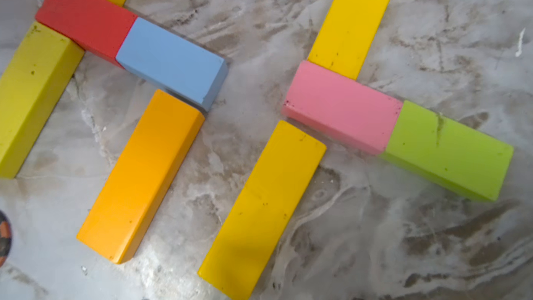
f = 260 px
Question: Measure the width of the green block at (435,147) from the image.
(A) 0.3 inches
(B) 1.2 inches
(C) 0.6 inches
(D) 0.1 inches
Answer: B

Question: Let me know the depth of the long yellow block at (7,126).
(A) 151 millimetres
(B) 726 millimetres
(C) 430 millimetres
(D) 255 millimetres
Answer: A

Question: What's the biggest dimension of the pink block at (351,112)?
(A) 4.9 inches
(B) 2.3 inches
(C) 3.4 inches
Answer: B

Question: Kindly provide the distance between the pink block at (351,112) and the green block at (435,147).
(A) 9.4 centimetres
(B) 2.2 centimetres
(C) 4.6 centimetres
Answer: C

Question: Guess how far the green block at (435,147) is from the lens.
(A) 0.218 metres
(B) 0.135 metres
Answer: B

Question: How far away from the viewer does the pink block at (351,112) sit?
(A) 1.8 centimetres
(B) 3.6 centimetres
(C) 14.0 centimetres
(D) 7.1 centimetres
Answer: C

